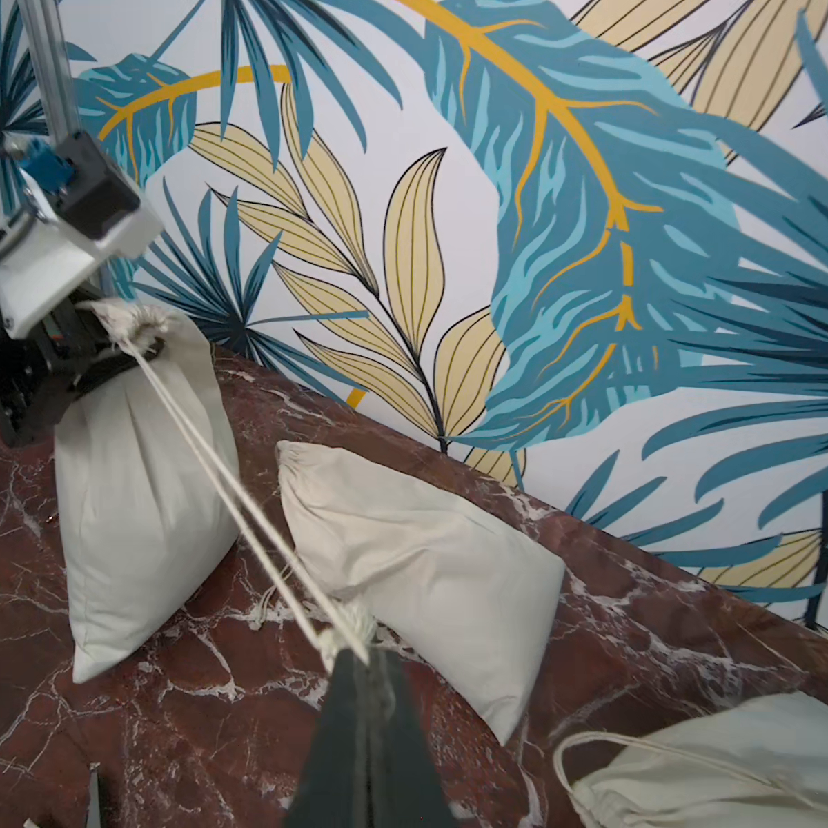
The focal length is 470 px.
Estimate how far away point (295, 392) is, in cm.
70.5
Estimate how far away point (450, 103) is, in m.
0.465
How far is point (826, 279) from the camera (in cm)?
39.3
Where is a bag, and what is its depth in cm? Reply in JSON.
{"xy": [401, 547], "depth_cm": 40.1}
